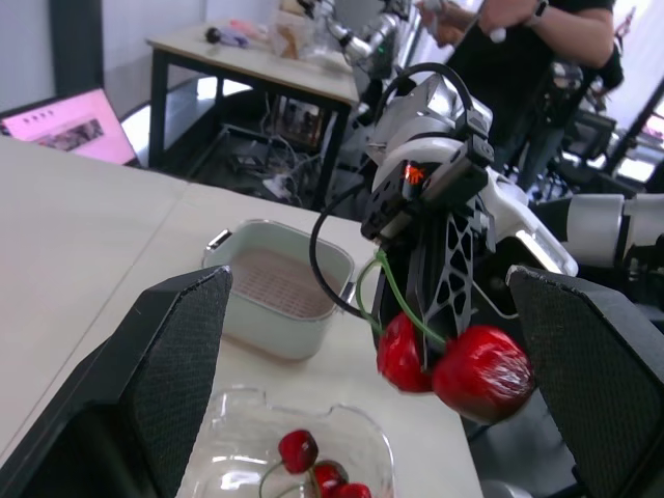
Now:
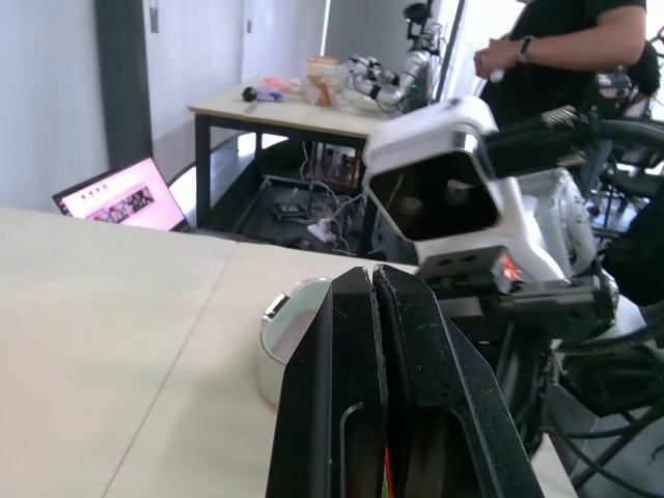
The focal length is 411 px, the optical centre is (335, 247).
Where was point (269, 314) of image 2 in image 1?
[211, 246]
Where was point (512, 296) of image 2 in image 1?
moved
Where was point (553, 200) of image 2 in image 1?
hidden
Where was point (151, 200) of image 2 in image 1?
[101, 134]
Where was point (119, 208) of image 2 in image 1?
[66, 137]
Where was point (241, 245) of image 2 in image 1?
[193, 185]
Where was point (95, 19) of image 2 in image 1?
out of view
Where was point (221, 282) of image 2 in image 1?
[169, 217]
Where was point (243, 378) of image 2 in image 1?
hidden
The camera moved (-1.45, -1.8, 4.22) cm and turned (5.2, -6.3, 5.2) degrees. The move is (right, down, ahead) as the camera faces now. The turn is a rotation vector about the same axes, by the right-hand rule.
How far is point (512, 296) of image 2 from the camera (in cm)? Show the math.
In image 1: it moved, so can't triangulate
Depth ≈ 14.9 cm
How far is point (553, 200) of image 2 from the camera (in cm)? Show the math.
In image 1: hidden, so can't triangulate
Depth ≈ 23.8 cm
